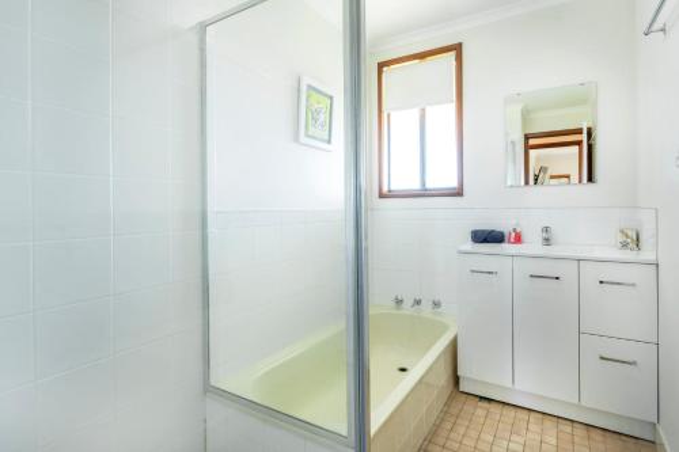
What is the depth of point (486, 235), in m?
2.361
